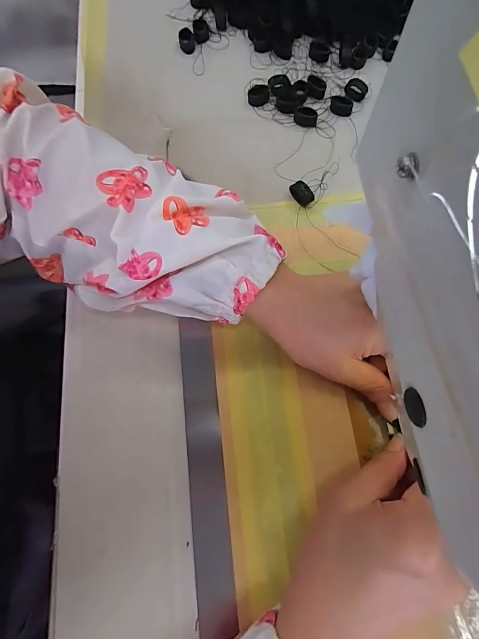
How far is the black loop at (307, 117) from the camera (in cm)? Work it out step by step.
Edges: (293, 117), (317, 117)
Physical size: about 2.2 cm
Size in pixels = 317 - 293 = 24 px
Focal length: about 330 px
Depth = focal length * physical size / size in pixels = 330 * 2.2 / 24 = 30.3 cm
